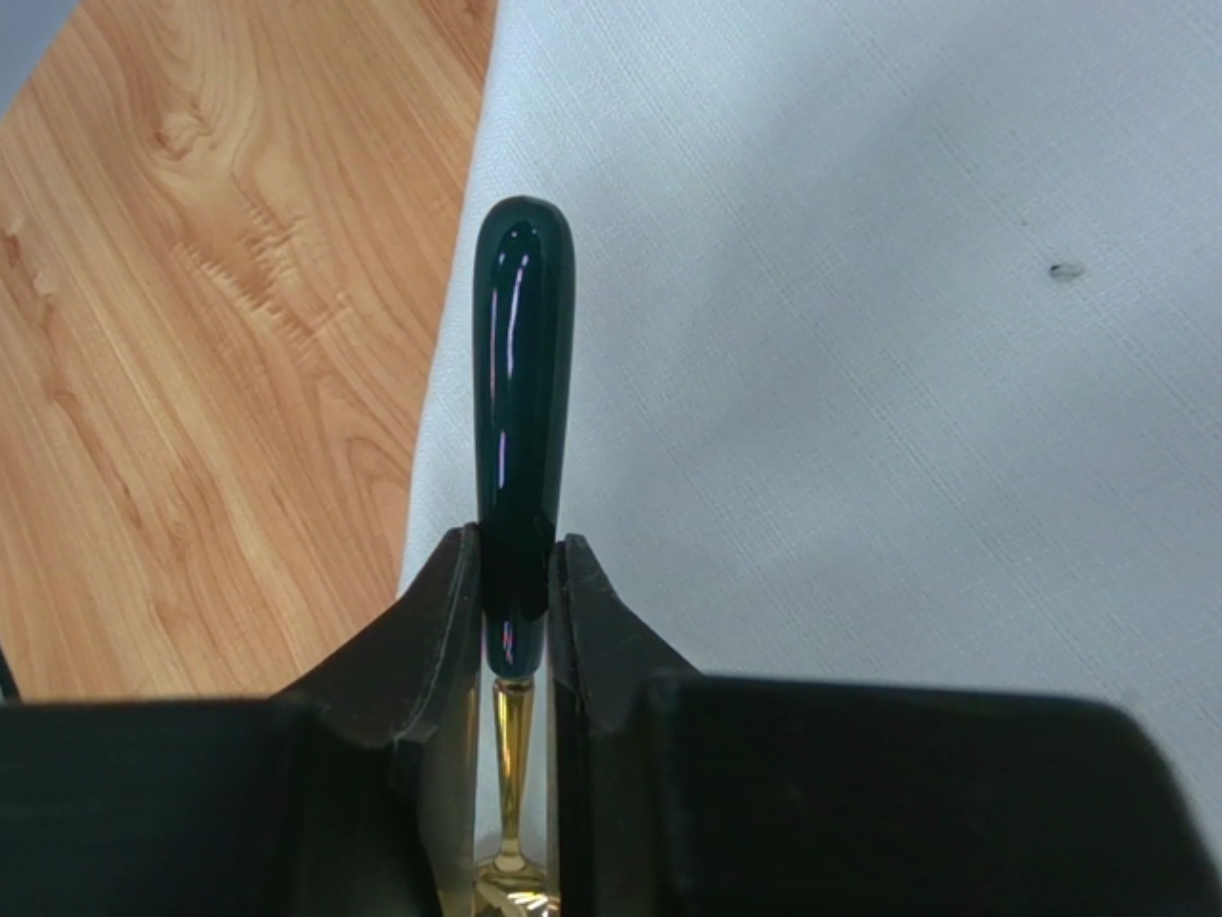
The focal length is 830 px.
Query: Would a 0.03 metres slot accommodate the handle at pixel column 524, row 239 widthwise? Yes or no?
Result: Yes.
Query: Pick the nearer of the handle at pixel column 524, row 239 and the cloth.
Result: handle
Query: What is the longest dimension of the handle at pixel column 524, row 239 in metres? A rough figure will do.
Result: 0.08
